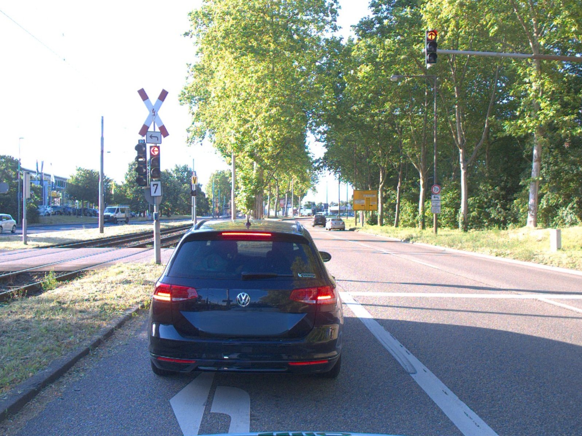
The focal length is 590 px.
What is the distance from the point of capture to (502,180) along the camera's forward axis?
2021 inches

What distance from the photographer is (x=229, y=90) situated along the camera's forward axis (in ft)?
131

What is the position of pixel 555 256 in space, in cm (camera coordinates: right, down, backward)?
(888, 124, -2001)

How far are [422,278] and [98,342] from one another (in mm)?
9967

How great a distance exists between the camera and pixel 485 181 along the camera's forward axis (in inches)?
2038

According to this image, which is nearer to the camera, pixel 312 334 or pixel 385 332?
pixel 312 334

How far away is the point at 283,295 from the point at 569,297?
8995mm

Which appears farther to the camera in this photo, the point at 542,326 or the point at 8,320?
the point at 542,326

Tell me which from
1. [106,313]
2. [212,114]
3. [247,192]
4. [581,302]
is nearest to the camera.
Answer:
[106,313]

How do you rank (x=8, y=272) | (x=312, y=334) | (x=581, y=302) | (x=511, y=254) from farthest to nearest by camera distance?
1. (x=511, y=254)
2. (x=8, y=272)
3. (x=581, y=302)
4. (x=312, y=334)

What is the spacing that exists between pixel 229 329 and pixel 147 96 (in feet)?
38.3

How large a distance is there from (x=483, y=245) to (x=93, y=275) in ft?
60.8

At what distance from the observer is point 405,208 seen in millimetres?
75476

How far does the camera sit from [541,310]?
33.0 ft

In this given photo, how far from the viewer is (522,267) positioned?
61.4 feet

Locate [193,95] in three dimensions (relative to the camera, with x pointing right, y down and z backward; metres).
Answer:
(-10.30, -12.34, -61.55)

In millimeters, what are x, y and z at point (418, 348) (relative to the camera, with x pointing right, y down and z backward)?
(1496, 1464, -6938)

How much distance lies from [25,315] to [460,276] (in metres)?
11.1

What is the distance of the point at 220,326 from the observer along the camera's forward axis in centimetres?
475

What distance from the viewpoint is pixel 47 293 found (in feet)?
34.4

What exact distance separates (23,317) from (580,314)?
8.52 m

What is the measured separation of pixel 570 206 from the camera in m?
39.2

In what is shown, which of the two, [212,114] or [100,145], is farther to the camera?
[212,114]
